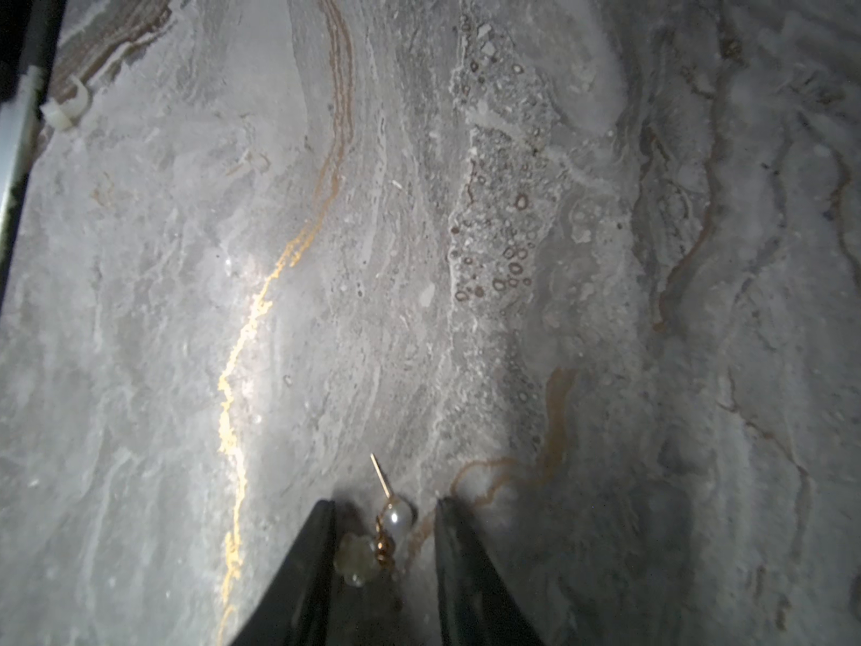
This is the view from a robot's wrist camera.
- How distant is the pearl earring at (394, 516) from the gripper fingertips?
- roughly 3mm
